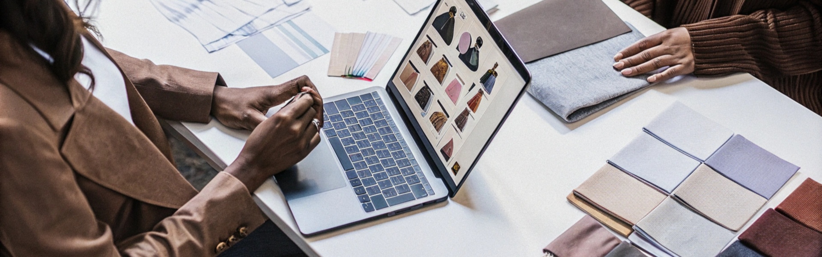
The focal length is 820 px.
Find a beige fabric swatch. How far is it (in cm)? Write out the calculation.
Location: (620, 193)
Endpoints: (582, 183), (656, 205)
Size in the image = √((656 − 582)² + (205 − 183)²) = 77 px
Real size ≈ 14.0 cm
Distance from the camera = focal length × real size ÷ size in the image = 820 × 14.0 ÷ 77 = 149.1 cm
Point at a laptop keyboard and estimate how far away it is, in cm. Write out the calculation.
Location: (373, 152)
Endpoints: (339, 100), (405, 202)
Size in the image = √((405 − 339)² + (202 − 100)²) = 121 px
Real size ≈ 22.5 cm
Distance from the camera = focal length × real size ÷ size in the image = 820 × 22.5 ÷ 121 = 152.5 cm
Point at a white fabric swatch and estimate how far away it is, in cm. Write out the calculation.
Location: (689, 131)
Endpoints: (652, 120), (724, 142)
Size in the image = √((724 − 652)² + (142 − 120)²) = 75 px
Real size ≈ 14.9 cm
Distance from the camera = focal length × real size ÷ size in the image = 820 × 14.9 ÷ 75 = 162.9 cm
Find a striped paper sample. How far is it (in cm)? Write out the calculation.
Location: (289, 43)
Endpoints: (249, 56), (333, 31)
Size in the image = √((333 − 249)² + (56 − 31)²) = 88 px
Real size ≈ 19.1 cm
Distance from the camera = focal length × real size ÷ size in the image = 820 × 19.1 ÷ 88 = 178.0 cm
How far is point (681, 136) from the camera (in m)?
1.594
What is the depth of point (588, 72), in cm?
172.6
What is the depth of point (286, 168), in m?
1.468
